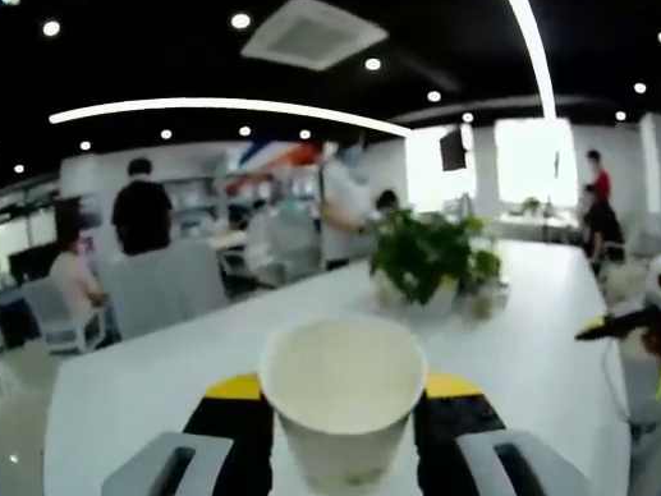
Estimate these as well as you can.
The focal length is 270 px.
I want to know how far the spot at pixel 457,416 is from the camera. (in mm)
about 65 mm
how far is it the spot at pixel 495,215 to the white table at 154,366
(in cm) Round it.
about 561 cm
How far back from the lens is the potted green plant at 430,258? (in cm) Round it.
about 62 cm
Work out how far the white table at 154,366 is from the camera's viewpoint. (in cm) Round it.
about 55 cm
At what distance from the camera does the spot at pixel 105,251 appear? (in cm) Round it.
about 214 cm
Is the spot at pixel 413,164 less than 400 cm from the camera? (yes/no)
no
